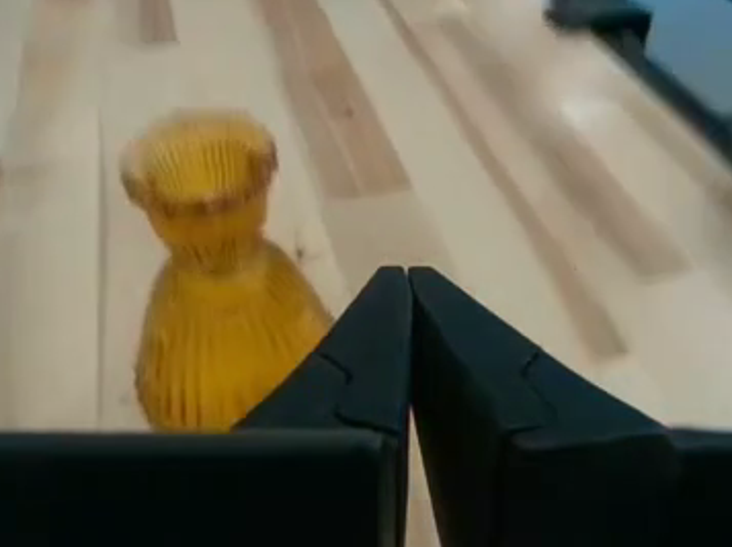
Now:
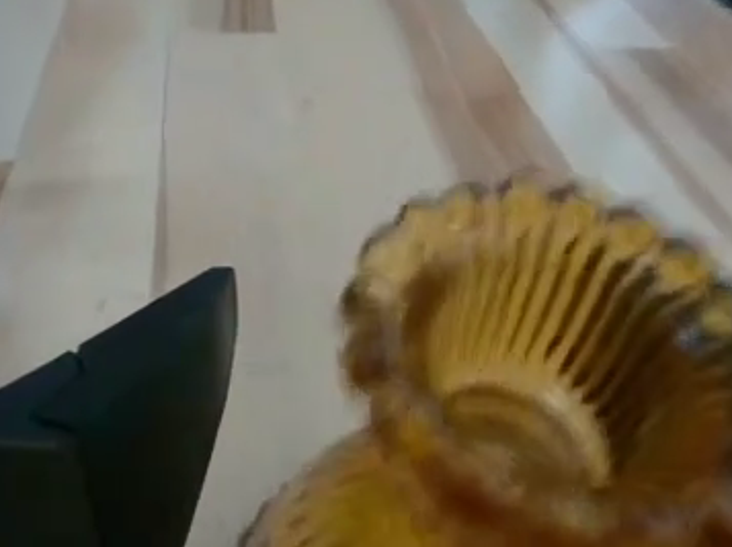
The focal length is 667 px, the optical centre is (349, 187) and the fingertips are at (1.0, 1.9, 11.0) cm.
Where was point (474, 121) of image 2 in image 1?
[315, 90]
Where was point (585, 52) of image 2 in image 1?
[405, 27]
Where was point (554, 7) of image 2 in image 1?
out of view
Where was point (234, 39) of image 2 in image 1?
[149, 51]
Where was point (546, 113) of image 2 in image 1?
[367, 78]
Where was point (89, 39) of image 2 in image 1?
[45, 65]
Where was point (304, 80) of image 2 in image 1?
[198, 76]
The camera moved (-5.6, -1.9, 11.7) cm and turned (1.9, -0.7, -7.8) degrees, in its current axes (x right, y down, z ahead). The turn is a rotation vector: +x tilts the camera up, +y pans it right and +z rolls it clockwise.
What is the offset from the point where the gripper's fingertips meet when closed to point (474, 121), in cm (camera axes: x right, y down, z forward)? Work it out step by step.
Same point in image 1: (315, 90)
Lens distortion: small
Corrected for the turn = (315, 90) rotated by (-1.9, 0.7, 7.8) degrees = (335, 109)
Parallax in x = 335 − 474 = -139 px
Pixels from centre = 335 − 349 = -14 px
Depth = (focal length × move right − pixels from centre × move ahead) / parallax = (667 × (-5.6) − (-14) × 11.7) / (-139) = (-3735.2 − (-163.8)) / (-139) = -3571.4 / (-139) = 25.7 cm
Right of the camera = (x − centre x) × depth / focal length = (474 − 349) × 25.7 / 667 = 4.8 cm
Down from the camera = (y − centre y) × depth / focal length = (121 − 187) × 25.7 / 667 = -2.5 cm
From the fingertips = (right, down, depth) − fingertips = (4.8, -2.5, 25.7) − (1.0, 1.9, 11.0) = (3.8, -4.4, 14.7) cm
Would the fingertips close on that exact spot? no
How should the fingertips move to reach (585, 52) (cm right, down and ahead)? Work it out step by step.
Same point in image 1: (405, 27)
Lens distortion: small
Corrected for the turn = (405, 27) rotated by (-1.9, 0.7, 7.8) degrees = (432, 60)
Parallax in x = 432 − 585 = -153 px
Pixels from centre = 432 − 349 = 83 px
Depth = (focal length × move right − pixels from centre × move ahead) / parallax = (667 × (-5.6) − 83 × 11.7) / (-153) = (-3735.2 − 971.1) / (-153) = -4706.3 / (-153) = 30.8 cm
Right of the camera = (x − centre x) × depth / focal length = (585 − 349) × 30.8 / 667 = 10.9 cm
Down from the camera = (y − centre y) × depth / focal length = (52 − 187) × 30.8 / 667 = -6.2 cm
From the fingertips = (right, down, depth) − fingertips = (10.9, -6.2, 30.8) − (1.0, 1.9, 11.0) = (9.9, -8.1, 19.8) cm
Would the fingertips close on that exact spot? no
